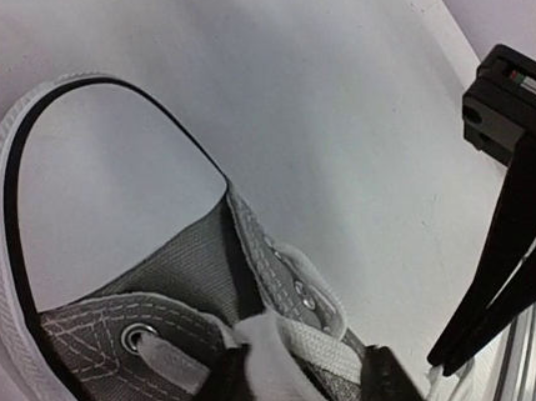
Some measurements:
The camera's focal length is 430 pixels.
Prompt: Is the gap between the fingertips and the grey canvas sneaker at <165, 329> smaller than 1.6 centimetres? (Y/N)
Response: N

